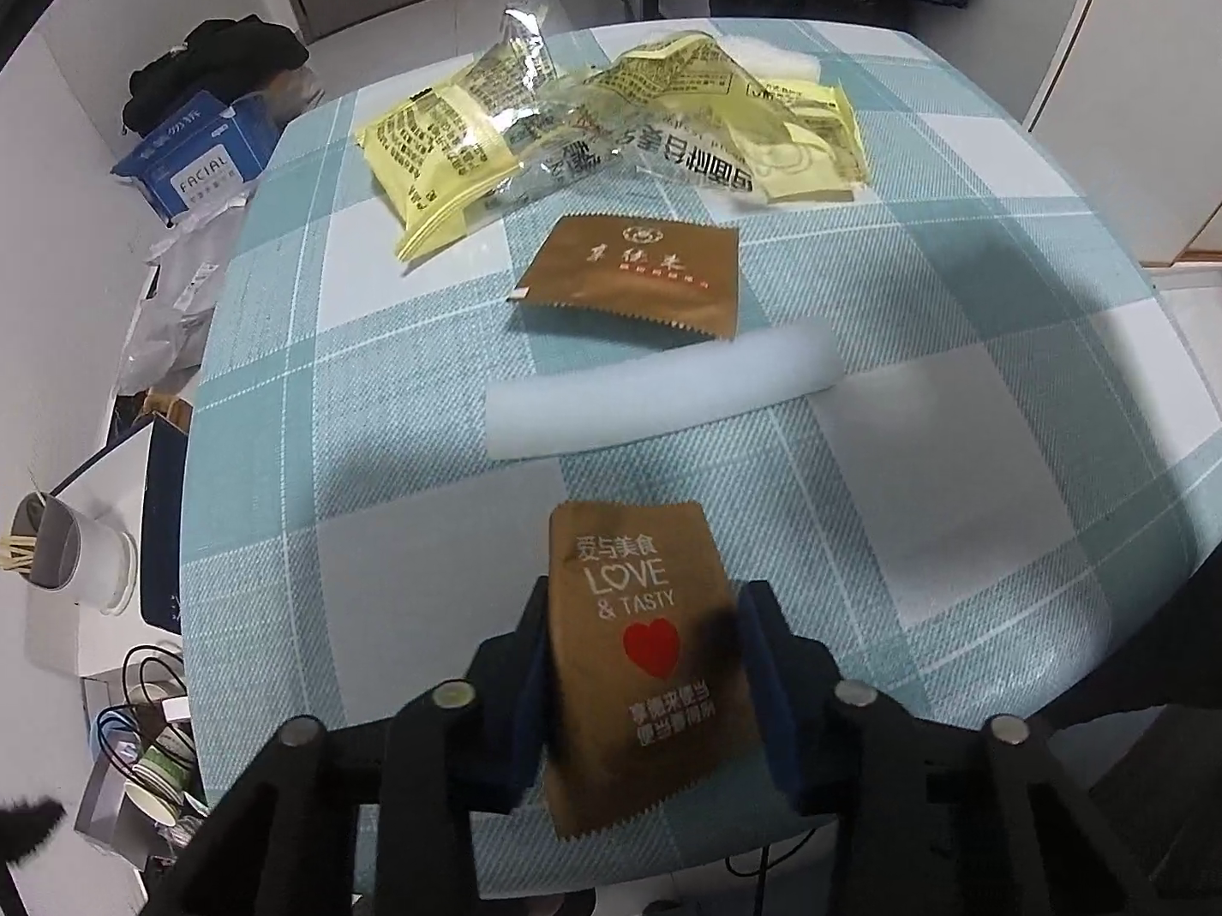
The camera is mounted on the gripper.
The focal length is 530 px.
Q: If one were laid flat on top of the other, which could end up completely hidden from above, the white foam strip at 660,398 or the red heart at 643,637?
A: the red heart
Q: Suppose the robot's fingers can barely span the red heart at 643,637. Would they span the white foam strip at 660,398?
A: no
